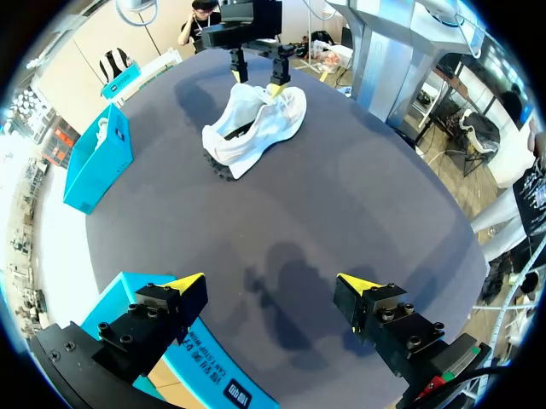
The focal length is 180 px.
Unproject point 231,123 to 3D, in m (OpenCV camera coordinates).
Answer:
(-0.084, -0.180, 0.343)

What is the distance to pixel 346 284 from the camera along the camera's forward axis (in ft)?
0.305

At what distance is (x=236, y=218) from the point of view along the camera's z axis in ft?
1.129

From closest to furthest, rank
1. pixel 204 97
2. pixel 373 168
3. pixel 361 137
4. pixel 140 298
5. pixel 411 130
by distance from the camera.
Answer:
pixel 140 298 → pixel 373 168 → pixel 361 137 → pixel 204 97 → pixel 411 130

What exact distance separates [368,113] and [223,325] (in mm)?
619

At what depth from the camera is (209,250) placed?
0.328 meters

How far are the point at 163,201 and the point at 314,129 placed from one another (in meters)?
0.402

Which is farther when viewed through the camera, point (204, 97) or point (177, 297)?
point (204, 97)

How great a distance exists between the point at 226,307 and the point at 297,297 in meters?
0.130

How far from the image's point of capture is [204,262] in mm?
322

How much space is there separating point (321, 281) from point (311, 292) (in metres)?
0.025

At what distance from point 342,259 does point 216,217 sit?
0.254 m

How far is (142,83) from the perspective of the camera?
3.362ft

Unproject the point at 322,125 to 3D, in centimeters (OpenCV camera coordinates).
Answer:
(12.6, -20.5, 39.9)

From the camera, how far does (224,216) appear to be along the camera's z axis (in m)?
0.348

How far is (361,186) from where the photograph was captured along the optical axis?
33.8 centimetres

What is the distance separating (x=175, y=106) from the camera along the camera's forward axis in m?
0.512

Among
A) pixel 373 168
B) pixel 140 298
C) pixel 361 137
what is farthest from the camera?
pixel 361 137

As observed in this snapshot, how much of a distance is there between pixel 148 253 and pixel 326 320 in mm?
402

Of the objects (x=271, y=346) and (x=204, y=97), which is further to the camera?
(x=204, y=97)

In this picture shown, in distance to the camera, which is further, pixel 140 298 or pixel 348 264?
pixel 348 264

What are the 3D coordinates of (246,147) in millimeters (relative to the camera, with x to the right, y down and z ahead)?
(-47, -113, 320)

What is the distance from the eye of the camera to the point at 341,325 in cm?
25.7
